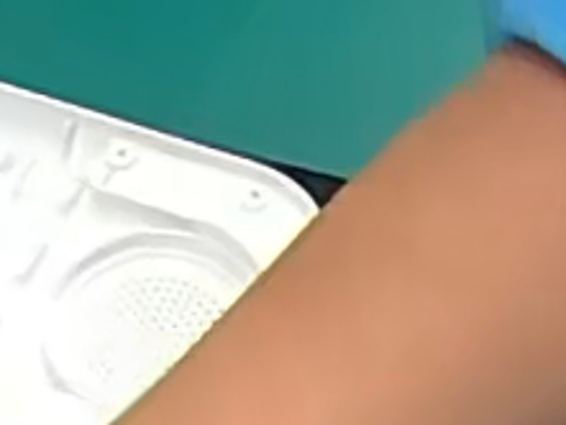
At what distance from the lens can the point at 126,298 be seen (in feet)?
1.203

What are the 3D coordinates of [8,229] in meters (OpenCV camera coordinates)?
(-0.069, 0.004, 0.386)

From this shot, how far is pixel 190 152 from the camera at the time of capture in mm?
385

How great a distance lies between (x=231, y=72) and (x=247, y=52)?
18 millimetres

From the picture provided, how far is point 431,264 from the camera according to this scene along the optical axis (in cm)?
28.6

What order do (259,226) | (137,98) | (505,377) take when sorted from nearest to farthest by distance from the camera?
(505,377), (259,226), (137,98)

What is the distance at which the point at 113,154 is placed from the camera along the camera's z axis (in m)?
0.385

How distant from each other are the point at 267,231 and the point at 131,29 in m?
0.686

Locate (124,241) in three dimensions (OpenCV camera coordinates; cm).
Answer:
(-3.9, 0.7, 37.6)

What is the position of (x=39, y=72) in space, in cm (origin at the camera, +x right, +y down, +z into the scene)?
(-16.5, -9.4, 104.0)

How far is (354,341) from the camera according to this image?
10.99 inches

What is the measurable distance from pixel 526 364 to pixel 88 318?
0.124 m

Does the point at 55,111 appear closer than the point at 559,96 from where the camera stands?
No

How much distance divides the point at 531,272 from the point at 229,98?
836 mm

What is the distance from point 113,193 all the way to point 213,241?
30 millimetres

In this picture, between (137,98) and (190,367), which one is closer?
(190,367)

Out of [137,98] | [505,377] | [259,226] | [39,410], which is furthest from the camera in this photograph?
[137,98]

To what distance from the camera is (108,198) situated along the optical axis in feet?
1.250

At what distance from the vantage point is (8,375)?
348mm

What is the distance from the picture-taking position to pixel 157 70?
3.526 feet

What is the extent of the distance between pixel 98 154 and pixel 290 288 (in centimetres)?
11.2

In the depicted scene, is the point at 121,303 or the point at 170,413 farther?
the point at 121,303

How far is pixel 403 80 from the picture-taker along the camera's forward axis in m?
1.157
